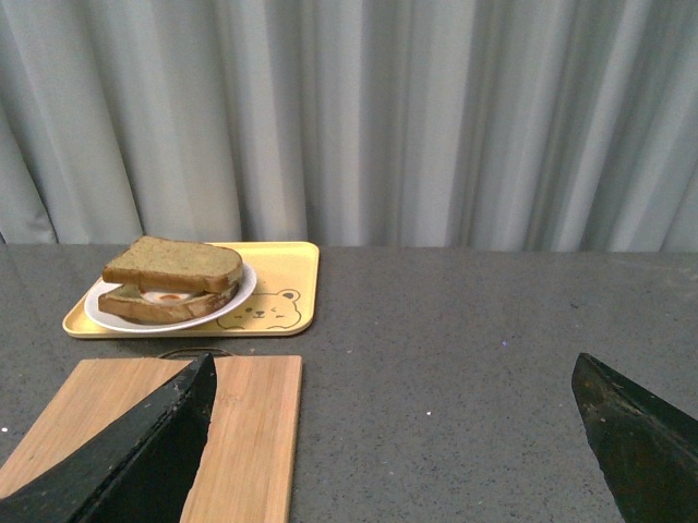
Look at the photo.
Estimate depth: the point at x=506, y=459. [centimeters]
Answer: 38.0
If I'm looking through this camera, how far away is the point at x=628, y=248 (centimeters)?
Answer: 71.8
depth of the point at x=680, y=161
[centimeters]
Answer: 63.8
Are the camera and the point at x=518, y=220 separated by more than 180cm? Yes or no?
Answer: No
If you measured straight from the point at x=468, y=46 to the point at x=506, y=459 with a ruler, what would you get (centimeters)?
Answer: 51.0
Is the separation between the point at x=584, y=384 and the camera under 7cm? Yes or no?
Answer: No
